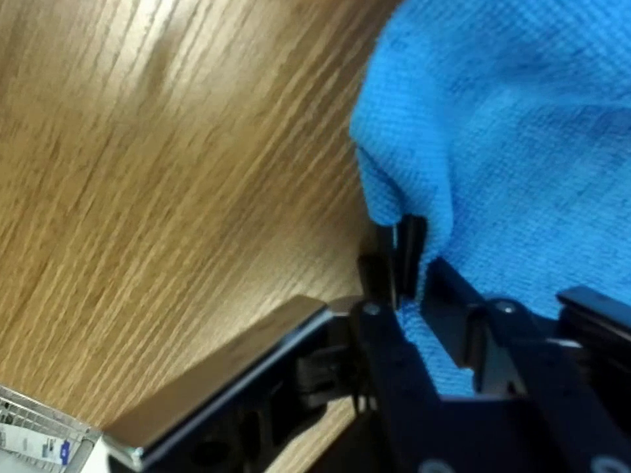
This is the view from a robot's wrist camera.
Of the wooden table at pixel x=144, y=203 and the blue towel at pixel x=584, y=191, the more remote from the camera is the wooden table.
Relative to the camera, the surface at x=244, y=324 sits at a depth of 0.192 metres.
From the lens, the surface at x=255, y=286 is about 0.183 metres away.
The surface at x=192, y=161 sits 0.163 metres from the camera.
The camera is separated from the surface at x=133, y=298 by 0.191 metres.
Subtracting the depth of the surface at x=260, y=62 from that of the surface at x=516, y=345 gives -0.045 metres.
